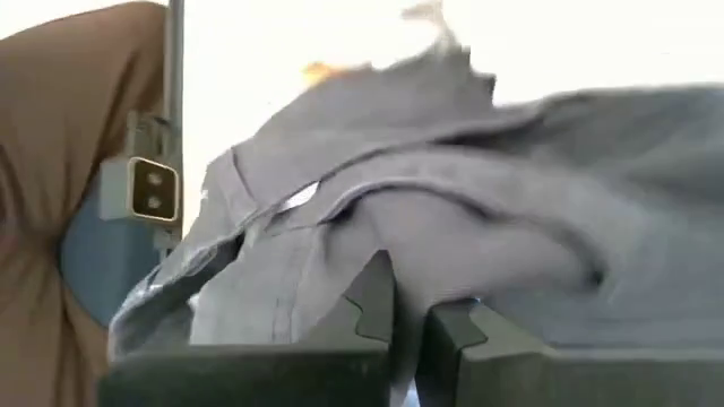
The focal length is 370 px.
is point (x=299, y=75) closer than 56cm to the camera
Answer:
yes
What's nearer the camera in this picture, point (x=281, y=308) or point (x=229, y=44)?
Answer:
point (x=281, y=308)
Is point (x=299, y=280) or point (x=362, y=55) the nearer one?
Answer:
point (x=299, y=280)
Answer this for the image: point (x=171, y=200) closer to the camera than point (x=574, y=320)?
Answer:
no
